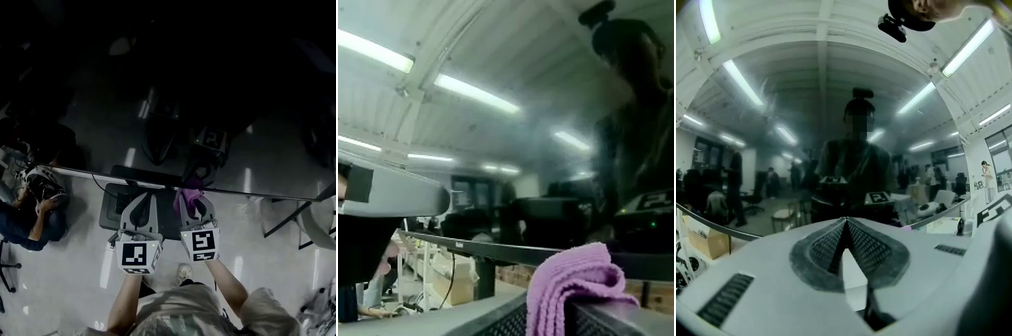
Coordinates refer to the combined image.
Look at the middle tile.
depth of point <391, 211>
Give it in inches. It's about 4.0in away.
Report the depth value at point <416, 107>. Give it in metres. Depth: 2.834m.
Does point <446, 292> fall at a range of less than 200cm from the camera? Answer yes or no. Yes.
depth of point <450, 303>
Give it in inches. Estimated at 28.6in.
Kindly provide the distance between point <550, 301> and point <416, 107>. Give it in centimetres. roughly 334.5cm
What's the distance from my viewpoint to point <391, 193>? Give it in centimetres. Point <391, 193> sits about 10.2cm away.
